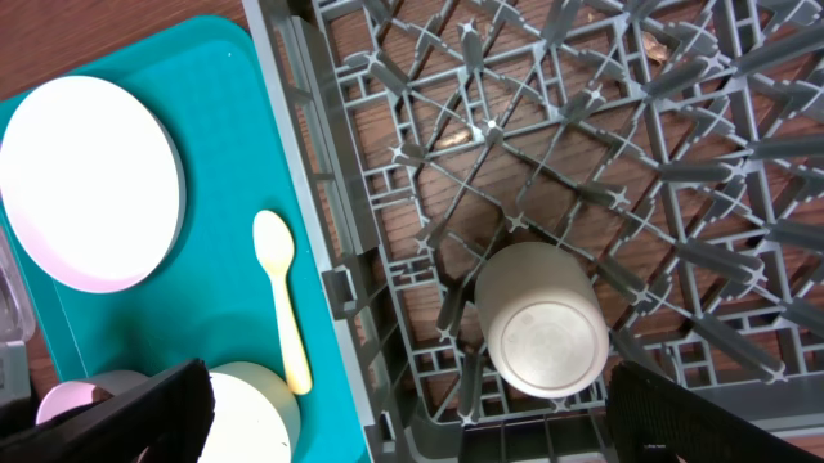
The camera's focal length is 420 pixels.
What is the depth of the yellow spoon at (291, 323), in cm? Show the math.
Physical size ≈ 15.7 cm
Edges: (265, 211), (308, 391)
Size in pixels = √((308 − 265)² + (391 − 211)²) = 185 px
Distance = focal length × physical size / size in pixels = 420 × 15.7 / 185 = 35.6 cm
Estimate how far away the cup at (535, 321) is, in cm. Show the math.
Physical size ≈ 5.6 cm
Edges: (485, 338), (596, 301)
Size in pixels = √((596 − 485)² + (338 − 301)²) = 117 px
Distance = focal length × physical size / size in pixels = 420 × 5.6 / 117 = 20.1 cm
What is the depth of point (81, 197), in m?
0.382
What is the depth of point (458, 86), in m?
0.292
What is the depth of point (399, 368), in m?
0.302
